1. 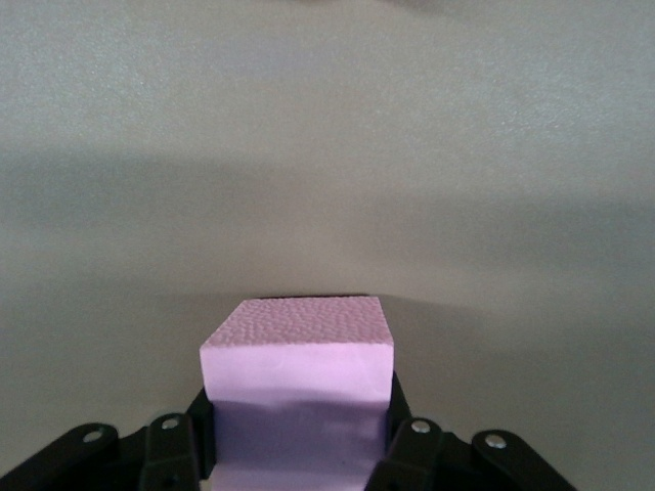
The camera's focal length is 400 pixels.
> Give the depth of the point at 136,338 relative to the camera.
Close to 7.4 in.
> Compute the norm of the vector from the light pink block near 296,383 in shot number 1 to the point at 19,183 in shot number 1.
5.8 in
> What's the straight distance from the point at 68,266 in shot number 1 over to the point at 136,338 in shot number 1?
Straight line: 1.8 in.
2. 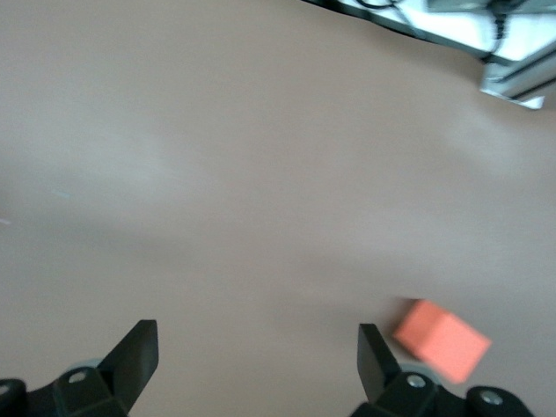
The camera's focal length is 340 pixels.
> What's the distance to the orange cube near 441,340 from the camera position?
Estimated at 15.2 in.
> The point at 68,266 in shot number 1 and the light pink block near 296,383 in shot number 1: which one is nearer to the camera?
Going with the light pink block near 296,383 in shot number 1.
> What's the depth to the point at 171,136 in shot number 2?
Somewhere near 17.1 in.
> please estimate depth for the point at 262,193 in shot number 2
About 17.3 in.
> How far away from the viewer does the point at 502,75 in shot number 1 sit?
Close to 6.3 in.
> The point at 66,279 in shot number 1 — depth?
Roughly 7.1 in.
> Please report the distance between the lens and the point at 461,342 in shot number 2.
About 15.2 in.
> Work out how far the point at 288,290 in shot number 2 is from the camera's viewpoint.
Approximately 17.3 in.
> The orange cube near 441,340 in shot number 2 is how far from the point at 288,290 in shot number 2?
Roughly 7.4 in in a straight line.
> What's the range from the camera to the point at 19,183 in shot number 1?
Roughly 6.7 in.
